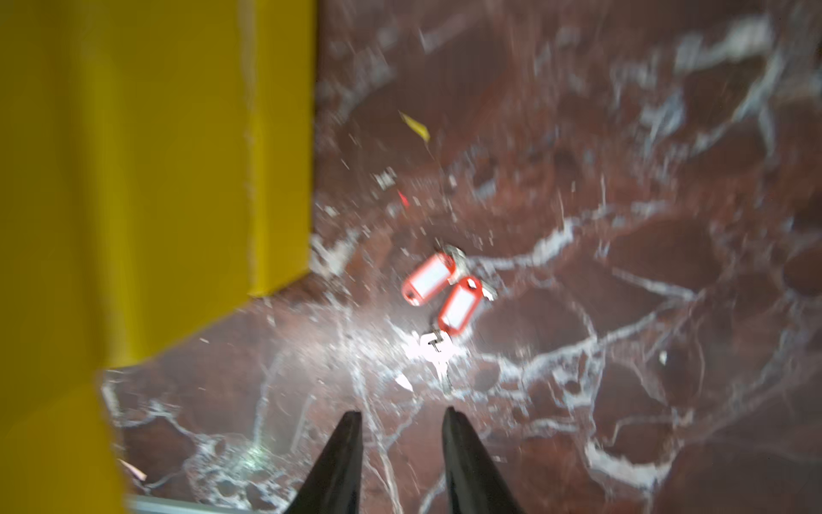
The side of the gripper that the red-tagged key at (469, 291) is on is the right.
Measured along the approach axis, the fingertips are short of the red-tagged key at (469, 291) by thirteen centimetres.
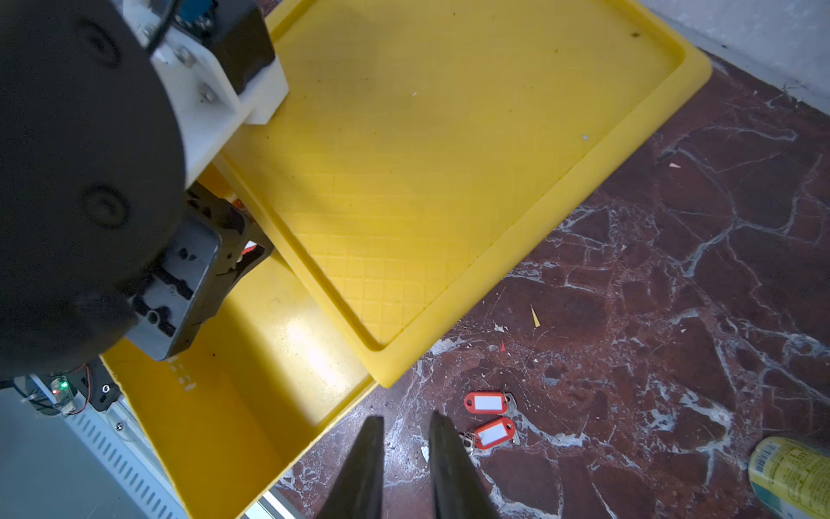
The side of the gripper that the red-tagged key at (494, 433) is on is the right.
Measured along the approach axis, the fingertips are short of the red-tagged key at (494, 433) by fifteen centimetres.
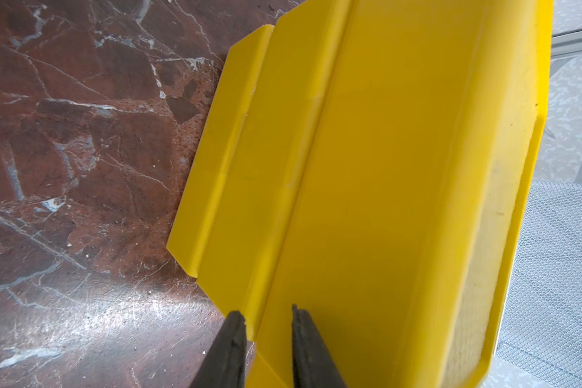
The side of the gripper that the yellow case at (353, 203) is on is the right.
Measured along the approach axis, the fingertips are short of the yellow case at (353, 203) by two centimetres.
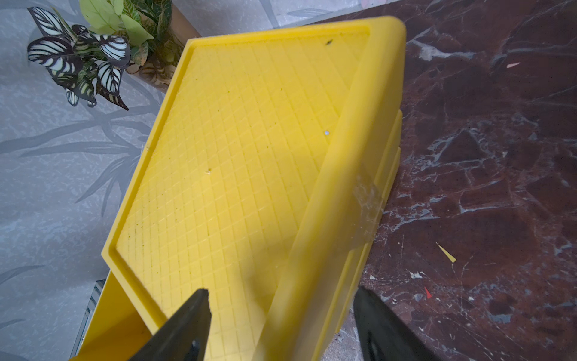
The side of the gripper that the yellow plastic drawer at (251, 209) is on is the left.
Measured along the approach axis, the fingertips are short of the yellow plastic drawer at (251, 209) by four centimetres.
